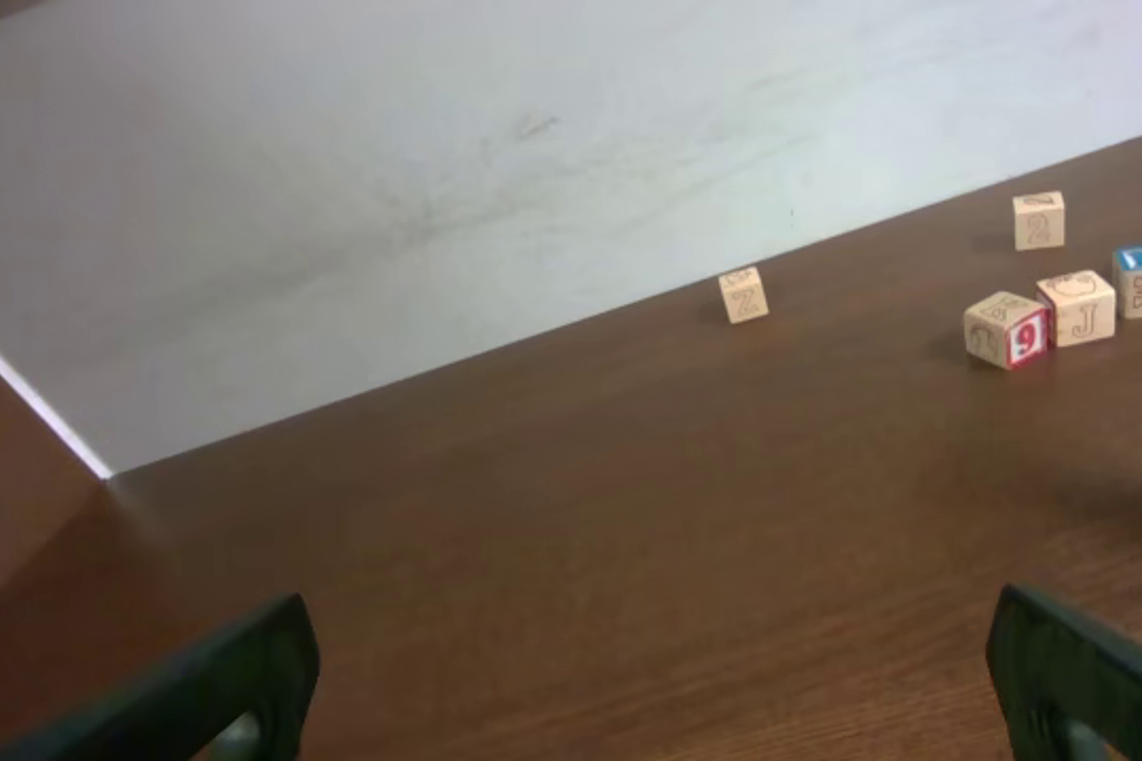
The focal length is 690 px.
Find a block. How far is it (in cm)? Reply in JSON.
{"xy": [1075, 294], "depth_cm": 36.7}
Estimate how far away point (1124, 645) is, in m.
0.073
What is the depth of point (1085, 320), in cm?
36.8
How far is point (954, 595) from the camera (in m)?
0.272
